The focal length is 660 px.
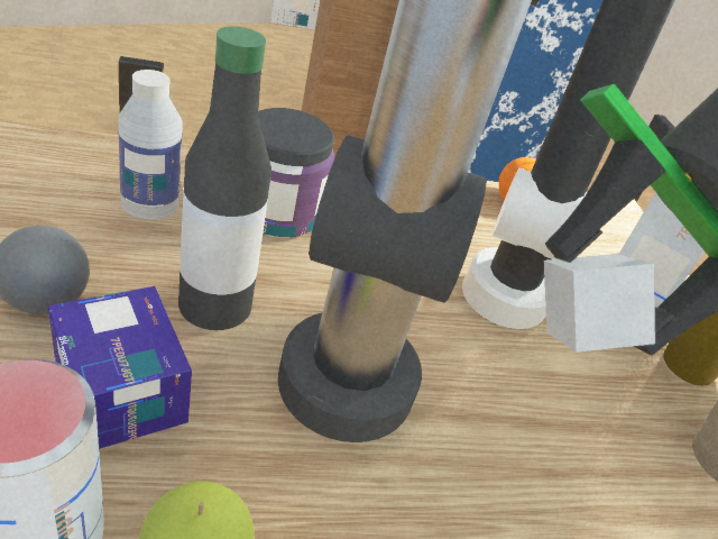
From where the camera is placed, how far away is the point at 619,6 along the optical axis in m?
0.48

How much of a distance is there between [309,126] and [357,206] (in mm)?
265

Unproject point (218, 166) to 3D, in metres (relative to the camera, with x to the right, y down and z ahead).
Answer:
(-0.093, -0.068, 0.436)

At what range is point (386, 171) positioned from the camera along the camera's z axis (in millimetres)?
358

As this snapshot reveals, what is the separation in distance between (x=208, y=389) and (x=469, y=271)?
26.6 cm

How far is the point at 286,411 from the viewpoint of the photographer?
484mm

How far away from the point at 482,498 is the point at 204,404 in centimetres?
20.9

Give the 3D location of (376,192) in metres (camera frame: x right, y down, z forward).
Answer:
(0.010, -0.043, 0.369)

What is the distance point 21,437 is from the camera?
295 mm

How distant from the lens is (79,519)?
338 millimetres

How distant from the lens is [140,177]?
584mm

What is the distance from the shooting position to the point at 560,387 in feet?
1.84

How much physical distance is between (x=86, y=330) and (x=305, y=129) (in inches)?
10.85

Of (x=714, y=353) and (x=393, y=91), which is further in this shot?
(x=714, y=353)

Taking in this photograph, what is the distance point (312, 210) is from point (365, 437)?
23.8 cm

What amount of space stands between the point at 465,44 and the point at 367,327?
191 mm

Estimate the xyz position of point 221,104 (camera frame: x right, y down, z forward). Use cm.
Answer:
(-8.8, -10.5, 41.9)

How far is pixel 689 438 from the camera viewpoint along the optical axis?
0.55m

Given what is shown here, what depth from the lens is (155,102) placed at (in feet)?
1.82
